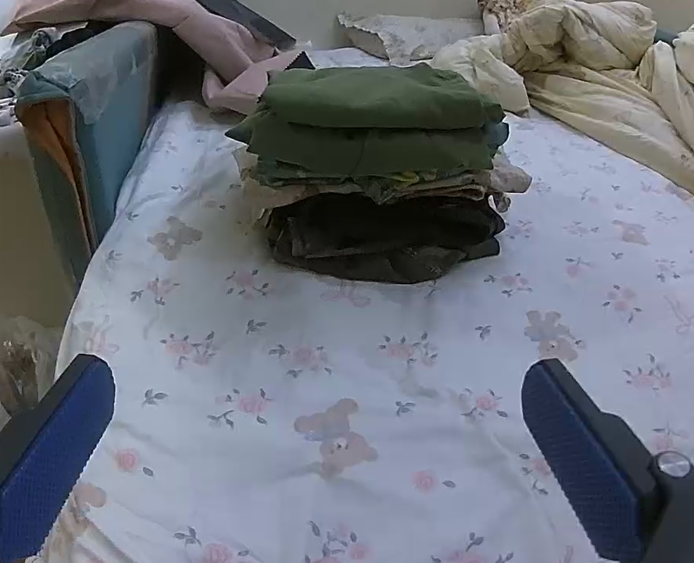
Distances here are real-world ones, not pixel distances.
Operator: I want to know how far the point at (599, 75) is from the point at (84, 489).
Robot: 46.5 inches
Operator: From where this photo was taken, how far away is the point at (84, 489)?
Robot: 10.8 inches
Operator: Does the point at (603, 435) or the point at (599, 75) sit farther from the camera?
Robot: the point at (599, 75)
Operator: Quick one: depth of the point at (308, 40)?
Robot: 60.1 inches
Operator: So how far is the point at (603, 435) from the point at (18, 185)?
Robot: 31.6 inches
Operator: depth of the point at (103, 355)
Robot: 15.1 inches
